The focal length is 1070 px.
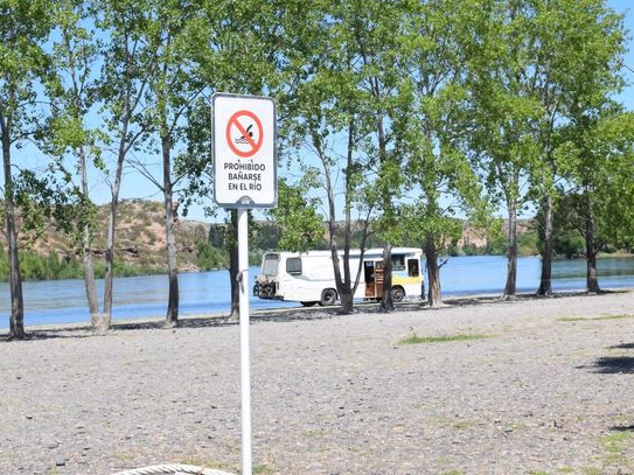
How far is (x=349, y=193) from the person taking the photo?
4081 centimetres

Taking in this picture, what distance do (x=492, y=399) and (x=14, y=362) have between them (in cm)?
1368

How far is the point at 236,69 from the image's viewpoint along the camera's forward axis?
116 ft

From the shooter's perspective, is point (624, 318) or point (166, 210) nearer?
point (624, 318)

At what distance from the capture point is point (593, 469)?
29.1 feet

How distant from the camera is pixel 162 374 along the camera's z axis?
19581 mm

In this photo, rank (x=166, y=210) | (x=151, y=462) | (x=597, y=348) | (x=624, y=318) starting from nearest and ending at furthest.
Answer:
(x=151, y=462)
(x=597, y=348)
(x=624, y=318)
(x=166, y=210)

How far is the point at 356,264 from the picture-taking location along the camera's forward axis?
193 feet

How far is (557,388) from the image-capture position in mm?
14606

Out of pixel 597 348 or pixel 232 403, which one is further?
pixel 597 348

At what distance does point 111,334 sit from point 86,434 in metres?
23.2

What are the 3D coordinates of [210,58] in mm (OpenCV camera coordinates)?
(-3423, -5755, 34508)

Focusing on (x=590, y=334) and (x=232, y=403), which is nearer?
(x=232, y=403)

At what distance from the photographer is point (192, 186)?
123 feet

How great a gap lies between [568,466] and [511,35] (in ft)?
129

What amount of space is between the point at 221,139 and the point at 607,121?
41.3m

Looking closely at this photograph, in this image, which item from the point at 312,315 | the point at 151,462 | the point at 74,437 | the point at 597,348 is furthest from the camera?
the point at 312,315

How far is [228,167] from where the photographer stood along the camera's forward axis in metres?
7.94

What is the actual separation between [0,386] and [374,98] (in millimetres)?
24386

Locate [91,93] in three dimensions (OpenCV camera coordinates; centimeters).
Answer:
(-728, -464, 3466)

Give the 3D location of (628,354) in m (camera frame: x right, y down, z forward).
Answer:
(5.48, 2.05, 18.88)

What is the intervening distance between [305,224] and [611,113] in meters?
17.9

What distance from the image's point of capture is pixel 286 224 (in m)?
37.6
